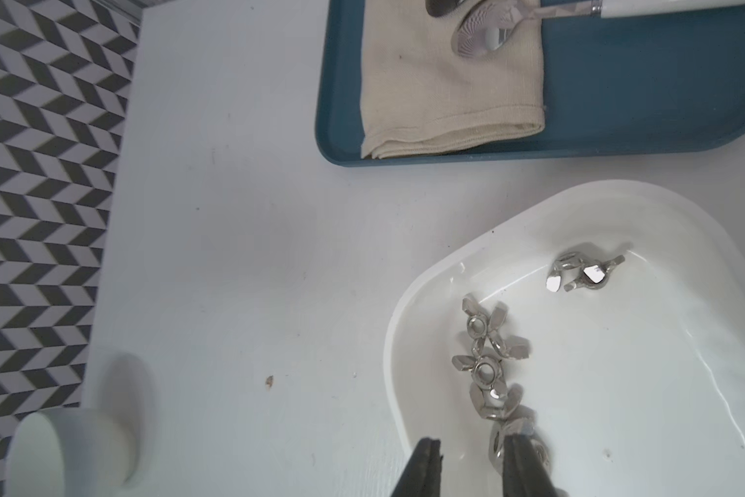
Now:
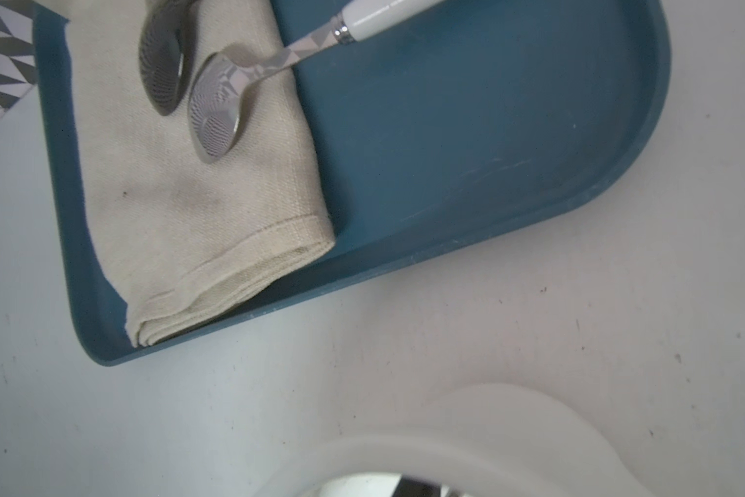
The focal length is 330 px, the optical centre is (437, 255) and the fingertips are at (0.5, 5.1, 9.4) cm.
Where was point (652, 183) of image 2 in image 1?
[744, 153]
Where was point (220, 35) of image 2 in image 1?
out of view
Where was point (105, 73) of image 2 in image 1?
out of view
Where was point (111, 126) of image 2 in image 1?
[395, 11]
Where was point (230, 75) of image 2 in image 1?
[511, 9]
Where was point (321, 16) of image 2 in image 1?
out of view
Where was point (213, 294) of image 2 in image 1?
[445, 137]
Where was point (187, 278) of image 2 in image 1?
[437, 121]
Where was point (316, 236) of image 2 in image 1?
[539, 120]
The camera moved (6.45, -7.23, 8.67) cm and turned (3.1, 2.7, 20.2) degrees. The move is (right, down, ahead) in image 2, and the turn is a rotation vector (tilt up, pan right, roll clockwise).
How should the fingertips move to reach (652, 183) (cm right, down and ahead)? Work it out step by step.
Match in image 1: (744, 153)
Lens distortion: small
Without the rotation = (744, 153) rotated by (-3.1, -2.7, -20.2) degrees = (663, 85)
Shift in y = 85 − 183 = -98 px
Pixels from centre = 85 − 255 = -170 px
Depth = (focal length × move down − pixels from centre × move ahead) ÷ shift = (330 × (-7.23) − (-170) × 8.67) ÷ (-98) = (-2385.9 − (-1473.9)) ÷ (-98) = -912 ÷ (-98) = 9.3 cm
Right of the camera = (x − centre x) × depth ÷ focal length = (652 − 437) × 9.3 ÷ 330 = 6.1 cm
Down from the camera = (y − centre y) × depth ÷ focal length = (183 − 255) × 9.3 ÷ 330 = -2.0 cm
Offset = (right, down, depth) − fingertips = (6.1, -2.0, 9.3) − (0.5, 5.1, 9.4) = (5.6, -7.1, -0.1) cm
Is that point where the fingertips would close? no
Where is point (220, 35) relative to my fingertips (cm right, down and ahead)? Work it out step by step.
Match in image 1: out of view, so can't triangulate
Estimated depth ≈ 13.6 cm
Right of the camera ≈ -9.0 cm
Down from the camera ≈ -8.5 cm
Offset = (right, down, depth) − fingertips = (-9.0, -8.5, 13.6) − (0.5, 5.1, 9.4) = (-9.5, -13.6, 4.2) cm
Is that point where the fingertips would close? no
